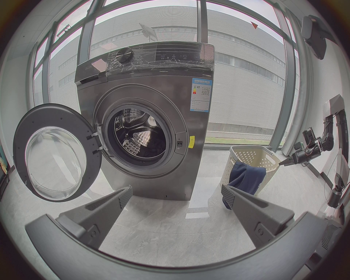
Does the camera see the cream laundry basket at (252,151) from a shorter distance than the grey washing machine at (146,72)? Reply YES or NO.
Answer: NO.
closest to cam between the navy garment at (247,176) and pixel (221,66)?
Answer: navy garment at (247,176)
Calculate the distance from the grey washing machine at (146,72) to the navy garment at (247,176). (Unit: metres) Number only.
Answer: 0.633
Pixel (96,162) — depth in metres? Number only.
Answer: 0.382
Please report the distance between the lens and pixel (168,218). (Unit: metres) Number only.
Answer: 0.488
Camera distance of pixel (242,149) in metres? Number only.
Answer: 0.626
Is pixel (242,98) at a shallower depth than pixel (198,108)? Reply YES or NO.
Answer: NO.
